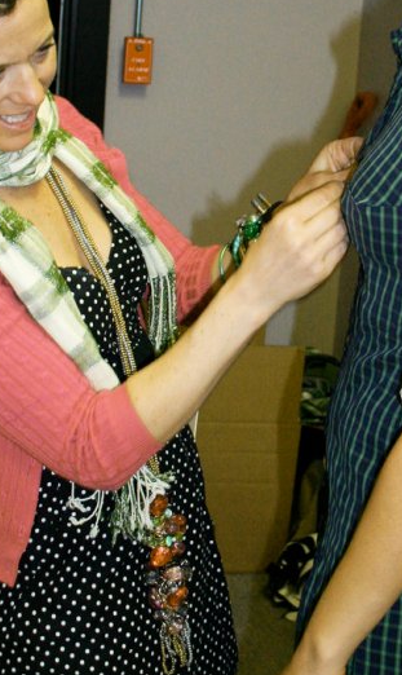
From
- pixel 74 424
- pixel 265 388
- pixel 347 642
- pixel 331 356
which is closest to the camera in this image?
pixel 347 642

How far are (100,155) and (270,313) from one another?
51 centimetres

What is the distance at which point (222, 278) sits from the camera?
4.95 feet

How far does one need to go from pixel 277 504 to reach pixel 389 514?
6.43ft

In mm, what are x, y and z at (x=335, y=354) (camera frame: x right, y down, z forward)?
(459, 59, 3576)

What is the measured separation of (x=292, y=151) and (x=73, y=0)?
840mm

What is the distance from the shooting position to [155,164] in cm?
331

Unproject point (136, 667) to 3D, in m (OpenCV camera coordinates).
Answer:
(-0.07, 0.39, 1.29)

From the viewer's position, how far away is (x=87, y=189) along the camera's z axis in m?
1.43

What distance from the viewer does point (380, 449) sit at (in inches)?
39.8

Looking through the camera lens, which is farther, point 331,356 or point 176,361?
point 331,356

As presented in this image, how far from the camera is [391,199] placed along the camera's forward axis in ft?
3.01

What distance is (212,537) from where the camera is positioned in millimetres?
1452

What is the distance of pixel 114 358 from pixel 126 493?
164mm

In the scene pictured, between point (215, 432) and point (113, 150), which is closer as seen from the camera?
point (113, 150)

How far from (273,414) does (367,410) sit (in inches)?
69.5

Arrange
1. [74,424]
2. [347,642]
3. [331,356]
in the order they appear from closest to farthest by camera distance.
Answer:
[347,642]
[74,424]
[331,356]

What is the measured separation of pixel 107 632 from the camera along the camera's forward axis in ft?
4.16

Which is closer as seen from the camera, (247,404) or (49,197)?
(49,197)

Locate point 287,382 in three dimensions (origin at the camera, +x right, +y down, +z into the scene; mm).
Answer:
(228, 116, 2763)

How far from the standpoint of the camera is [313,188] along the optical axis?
123 cm

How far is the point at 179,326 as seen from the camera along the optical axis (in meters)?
1.49

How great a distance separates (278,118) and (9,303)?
229 cm
